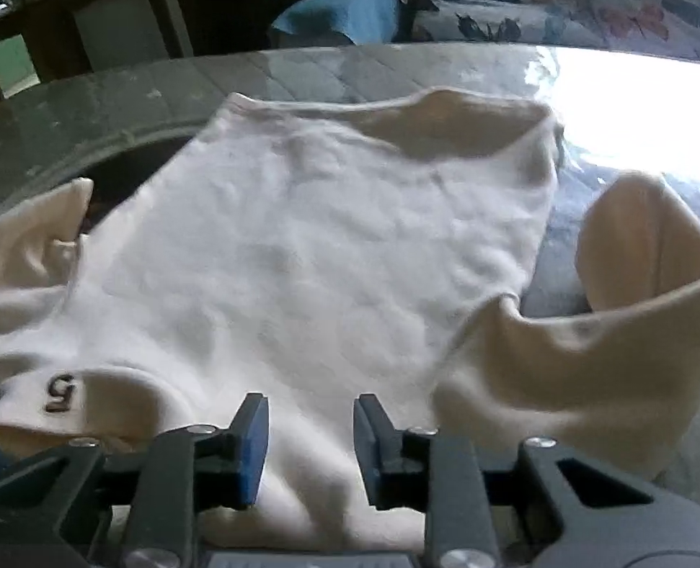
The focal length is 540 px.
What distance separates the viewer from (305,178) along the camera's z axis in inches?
13.47

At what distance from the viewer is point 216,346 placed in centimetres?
23.4

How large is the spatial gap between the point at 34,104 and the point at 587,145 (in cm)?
74.1

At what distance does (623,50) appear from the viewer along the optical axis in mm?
1333

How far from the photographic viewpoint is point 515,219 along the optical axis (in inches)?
10.50

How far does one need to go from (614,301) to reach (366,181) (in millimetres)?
173

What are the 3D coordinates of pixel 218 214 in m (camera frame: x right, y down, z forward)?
(-0.082, -0.044, 0.330)

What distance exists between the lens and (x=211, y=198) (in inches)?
13.67

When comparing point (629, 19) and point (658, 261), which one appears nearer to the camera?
point (658, 261)

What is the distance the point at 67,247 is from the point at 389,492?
299mm

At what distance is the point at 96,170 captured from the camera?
433 mm

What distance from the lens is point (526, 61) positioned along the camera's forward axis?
1.537 feet

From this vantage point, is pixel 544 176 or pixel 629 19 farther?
pixel 629 19

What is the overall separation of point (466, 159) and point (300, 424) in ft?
0.66

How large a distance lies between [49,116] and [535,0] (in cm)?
143.1

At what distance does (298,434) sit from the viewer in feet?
0.62

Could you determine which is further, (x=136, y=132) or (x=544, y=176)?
(x=136, y=132)

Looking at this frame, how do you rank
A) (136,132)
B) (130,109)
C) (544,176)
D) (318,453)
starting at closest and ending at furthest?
(318,453) → (544,176) → (136,132) → (130,109)

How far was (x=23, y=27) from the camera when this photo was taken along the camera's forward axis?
72.79 inches

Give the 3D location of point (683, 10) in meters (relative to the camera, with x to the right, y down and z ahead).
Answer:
(1.028, -0.818, 1.250)

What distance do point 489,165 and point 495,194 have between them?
33 mm

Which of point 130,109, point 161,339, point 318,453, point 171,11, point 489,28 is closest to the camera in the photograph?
point 318,453

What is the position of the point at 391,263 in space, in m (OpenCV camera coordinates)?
(0.020, -0.010, 0.261)
